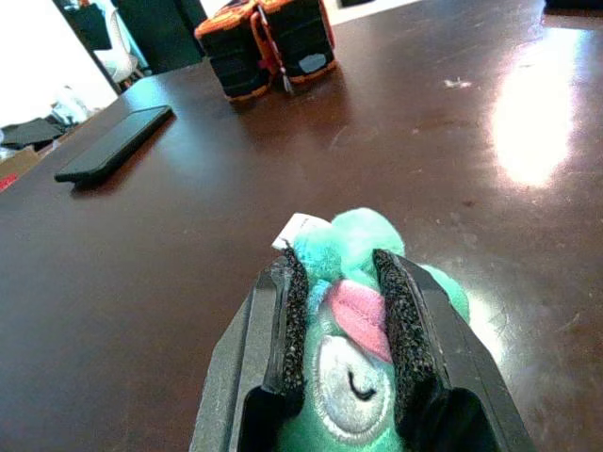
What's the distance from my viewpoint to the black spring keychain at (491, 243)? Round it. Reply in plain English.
No black spring keychain in view, so I can't say.
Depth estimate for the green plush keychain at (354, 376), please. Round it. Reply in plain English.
It's about 9 centimetres away.
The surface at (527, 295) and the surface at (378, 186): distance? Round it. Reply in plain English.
Approximately 10 centimetres.
